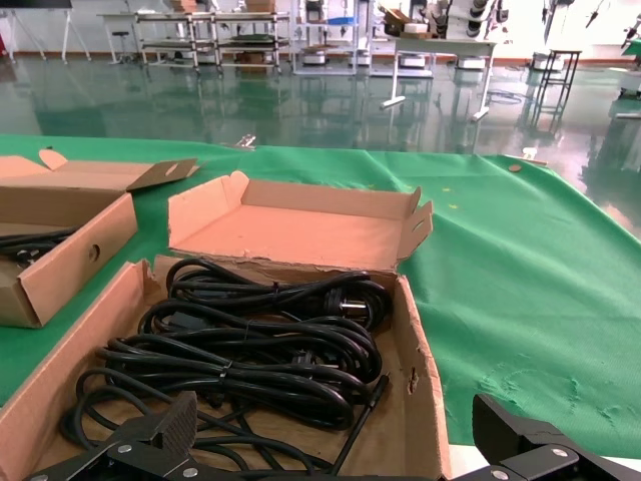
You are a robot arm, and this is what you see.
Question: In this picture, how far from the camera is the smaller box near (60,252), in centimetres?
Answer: 35.4 cm

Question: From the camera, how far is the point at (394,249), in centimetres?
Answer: 43.3 cm

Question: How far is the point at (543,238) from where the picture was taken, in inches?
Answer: 18.2 in

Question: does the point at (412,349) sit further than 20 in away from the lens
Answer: no

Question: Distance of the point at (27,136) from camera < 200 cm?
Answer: yes

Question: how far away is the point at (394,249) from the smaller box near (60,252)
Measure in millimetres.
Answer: 327 mm

